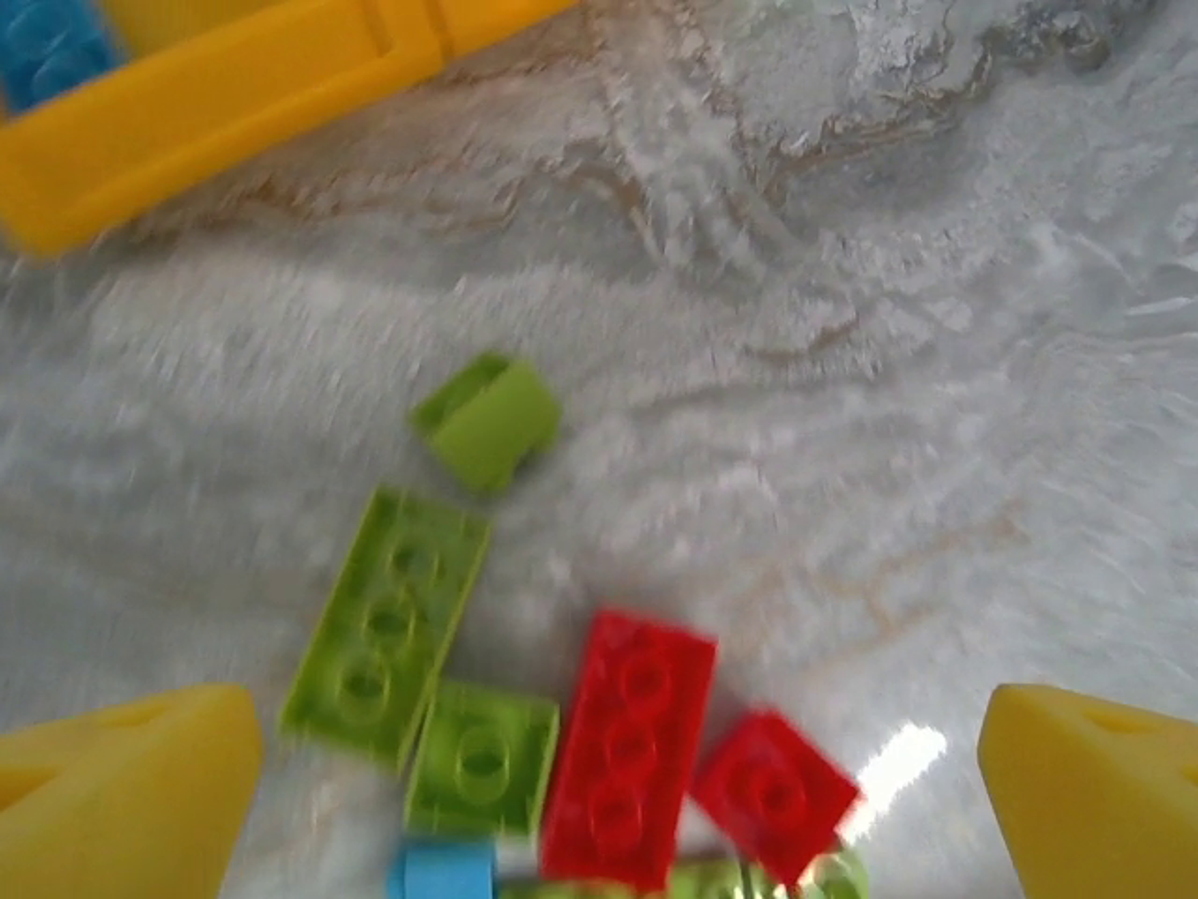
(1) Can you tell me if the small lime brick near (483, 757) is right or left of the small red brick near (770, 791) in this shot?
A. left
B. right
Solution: A
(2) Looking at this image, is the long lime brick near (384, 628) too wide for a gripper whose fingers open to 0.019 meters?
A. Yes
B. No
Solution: A
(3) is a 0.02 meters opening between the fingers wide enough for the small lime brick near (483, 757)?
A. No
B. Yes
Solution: A
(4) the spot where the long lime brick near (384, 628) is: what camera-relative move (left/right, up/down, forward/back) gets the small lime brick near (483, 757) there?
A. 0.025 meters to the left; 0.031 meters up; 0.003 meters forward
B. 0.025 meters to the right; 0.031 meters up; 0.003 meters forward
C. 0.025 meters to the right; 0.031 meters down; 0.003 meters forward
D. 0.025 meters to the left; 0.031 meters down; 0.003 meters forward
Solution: A
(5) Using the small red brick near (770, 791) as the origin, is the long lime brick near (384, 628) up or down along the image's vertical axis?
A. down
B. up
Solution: B
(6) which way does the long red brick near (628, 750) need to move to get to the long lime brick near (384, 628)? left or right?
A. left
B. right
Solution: A
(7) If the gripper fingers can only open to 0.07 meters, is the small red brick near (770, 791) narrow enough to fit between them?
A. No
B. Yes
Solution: B
